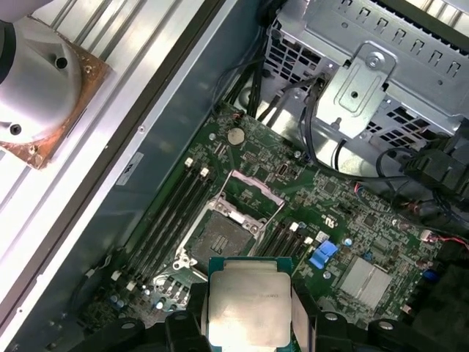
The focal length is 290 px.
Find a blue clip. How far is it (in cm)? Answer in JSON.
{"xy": [321, 256], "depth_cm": 32.5}
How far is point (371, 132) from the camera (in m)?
0.344
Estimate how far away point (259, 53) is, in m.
0.336
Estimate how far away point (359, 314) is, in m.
0.322
